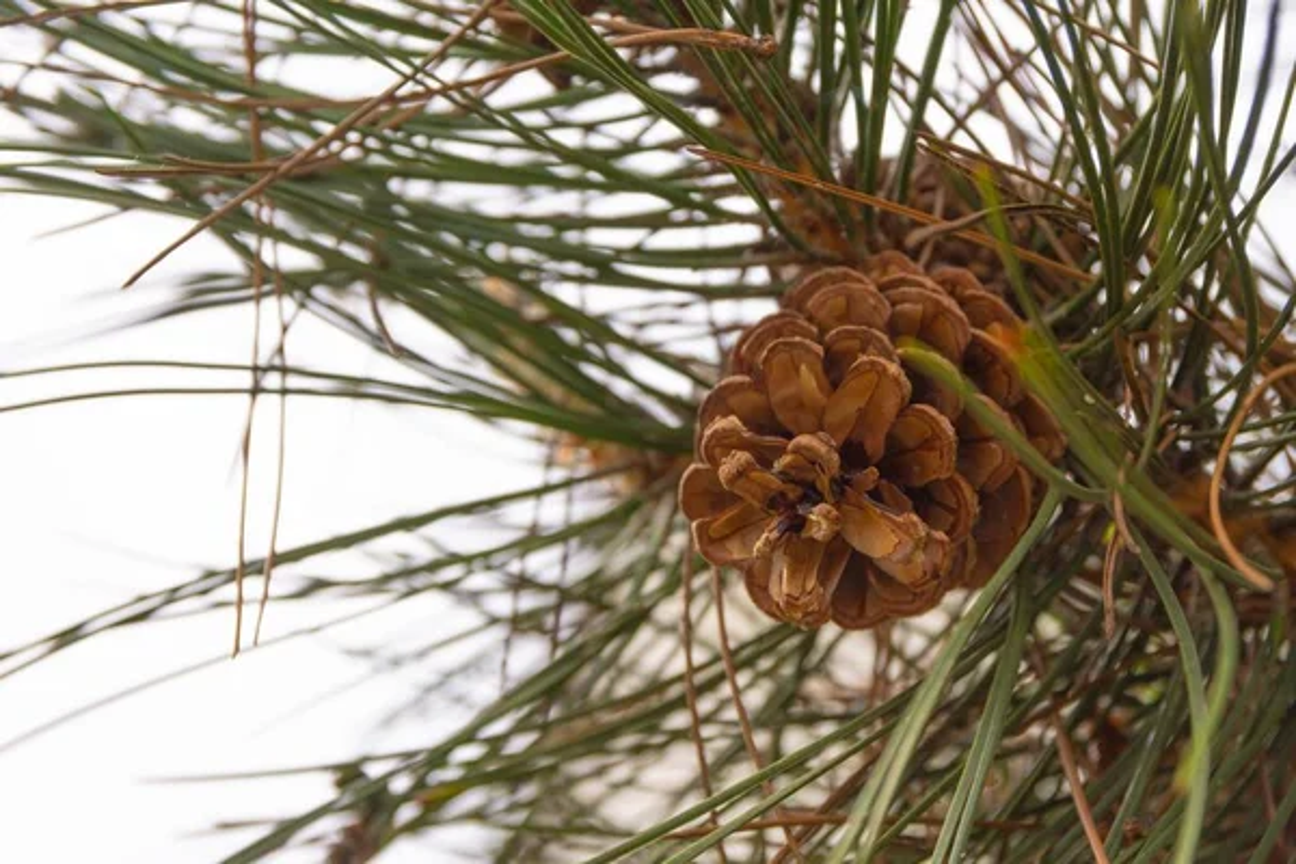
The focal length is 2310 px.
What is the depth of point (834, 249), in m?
0.461
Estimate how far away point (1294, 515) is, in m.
0.438
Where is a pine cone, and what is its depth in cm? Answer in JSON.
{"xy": [862, 448], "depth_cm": 40.9}
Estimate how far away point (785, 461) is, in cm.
40.0
